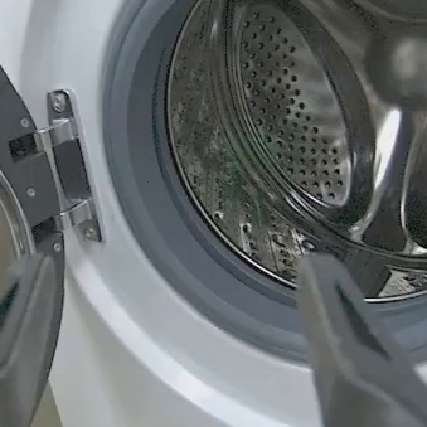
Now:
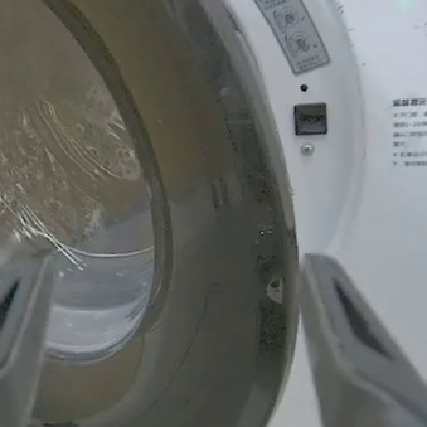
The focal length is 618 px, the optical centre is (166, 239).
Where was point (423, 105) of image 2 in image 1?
out of view
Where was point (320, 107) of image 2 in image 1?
out of view
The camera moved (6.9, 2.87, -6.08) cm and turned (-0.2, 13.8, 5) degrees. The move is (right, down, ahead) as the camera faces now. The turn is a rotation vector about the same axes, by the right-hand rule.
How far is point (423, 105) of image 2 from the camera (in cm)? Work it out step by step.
Match in image 1: out of view, so can't triangulate
Depth: about 39.0 cm
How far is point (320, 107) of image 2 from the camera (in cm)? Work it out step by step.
Match in image 1: out of view, so can't triangulate
Depth: about 42.9 cm
